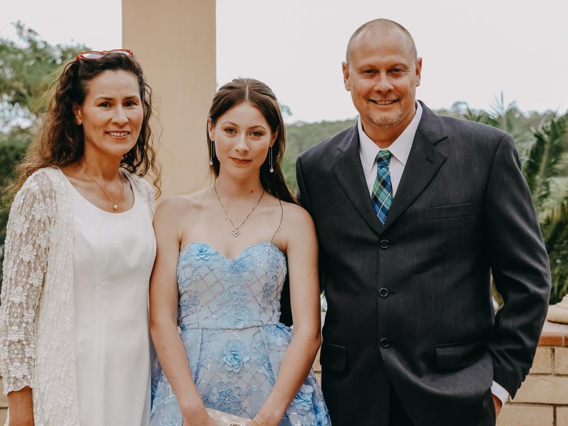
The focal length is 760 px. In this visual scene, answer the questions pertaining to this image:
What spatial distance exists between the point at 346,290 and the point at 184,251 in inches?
24.8

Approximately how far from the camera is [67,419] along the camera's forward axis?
2.61 m

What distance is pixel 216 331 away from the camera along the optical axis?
2.87 metres

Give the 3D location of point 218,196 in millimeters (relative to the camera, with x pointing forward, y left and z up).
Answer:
(3103, 268, 69)

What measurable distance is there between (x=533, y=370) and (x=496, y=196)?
7.62 feet

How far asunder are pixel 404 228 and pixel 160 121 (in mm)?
2182

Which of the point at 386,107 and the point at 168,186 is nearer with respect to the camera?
the point at 386,107

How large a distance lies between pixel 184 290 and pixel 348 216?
681 mm

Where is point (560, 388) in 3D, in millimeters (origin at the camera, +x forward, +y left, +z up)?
(4717, -1684, -1071)

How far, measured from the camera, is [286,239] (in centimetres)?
297

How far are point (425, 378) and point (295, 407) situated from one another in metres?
0.49

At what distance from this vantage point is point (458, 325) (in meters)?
2.80

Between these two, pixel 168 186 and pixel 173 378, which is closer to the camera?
pixel 173 378

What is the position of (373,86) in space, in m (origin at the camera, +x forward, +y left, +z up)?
(2.83, -0.33, 0.47)

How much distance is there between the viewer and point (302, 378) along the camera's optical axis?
282 centimetres

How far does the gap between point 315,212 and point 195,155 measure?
169 centimetres

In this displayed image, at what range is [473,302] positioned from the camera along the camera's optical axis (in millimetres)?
2825

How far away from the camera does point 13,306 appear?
2561 millimetres

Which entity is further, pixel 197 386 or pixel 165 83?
pixel 165 83

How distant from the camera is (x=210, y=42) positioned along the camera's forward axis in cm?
458

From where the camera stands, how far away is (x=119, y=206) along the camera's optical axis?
2872 mm
